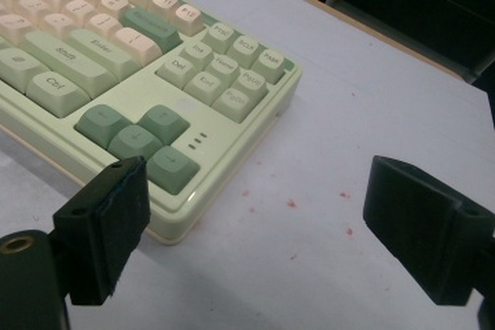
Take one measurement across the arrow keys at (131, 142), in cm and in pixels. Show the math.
Physical span ≈ 1.7 cm
Endpoints: (120, 131), (147, 158)
Apparent span = √((147 - 120)² + (158 - 131)²) = 38 px
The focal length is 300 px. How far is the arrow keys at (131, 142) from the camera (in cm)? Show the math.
Depth = focal length × physical span / apparent span = 300 × 1.7 / 38 = 13.4 cm
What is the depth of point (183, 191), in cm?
13.0
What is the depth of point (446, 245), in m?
0.07
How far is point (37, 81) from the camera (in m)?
0.14
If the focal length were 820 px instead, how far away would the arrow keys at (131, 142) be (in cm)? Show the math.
Depth = focal length × physical span / apparent span = 820 × 1.7 / 38 = 36.7 cm
